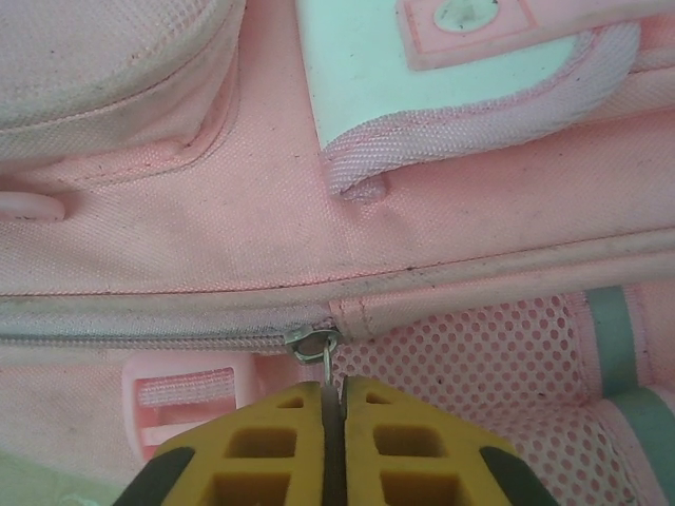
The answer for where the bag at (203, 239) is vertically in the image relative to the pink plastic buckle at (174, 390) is up.
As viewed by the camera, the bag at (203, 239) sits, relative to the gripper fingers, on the left.
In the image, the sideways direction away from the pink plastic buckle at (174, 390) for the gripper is right.
